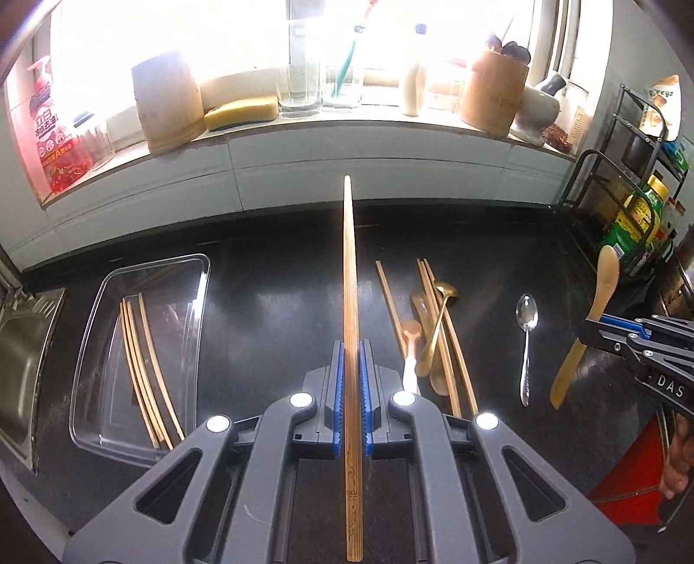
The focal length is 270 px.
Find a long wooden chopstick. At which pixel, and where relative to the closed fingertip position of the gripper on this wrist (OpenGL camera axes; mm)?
(349, 278), offset (1, 37, -16)

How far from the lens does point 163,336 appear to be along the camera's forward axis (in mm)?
286

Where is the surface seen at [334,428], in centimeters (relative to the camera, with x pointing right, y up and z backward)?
(-0.4, -4.5, -7.3)

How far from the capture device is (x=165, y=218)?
362mm

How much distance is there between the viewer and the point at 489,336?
12.24 inches

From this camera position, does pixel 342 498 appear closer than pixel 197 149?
Yes

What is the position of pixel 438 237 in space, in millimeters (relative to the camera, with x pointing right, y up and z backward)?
(153, 73, -425)

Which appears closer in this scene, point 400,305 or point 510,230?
point 400,305

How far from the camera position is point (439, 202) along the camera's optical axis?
0.427m

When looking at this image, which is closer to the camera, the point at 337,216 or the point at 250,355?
the point at 250,355

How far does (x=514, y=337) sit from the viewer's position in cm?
31.0

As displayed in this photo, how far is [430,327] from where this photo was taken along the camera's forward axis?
30.8cm

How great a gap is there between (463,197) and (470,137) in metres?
0.120

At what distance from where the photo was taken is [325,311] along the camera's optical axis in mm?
329

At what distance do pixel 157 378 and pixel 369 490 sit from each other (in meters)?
0.268

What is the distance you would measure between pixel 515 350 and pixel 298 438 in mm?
334

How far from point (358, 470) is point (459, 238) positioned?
1.358 ft

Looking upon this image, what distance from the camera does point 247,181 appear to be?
352 mm
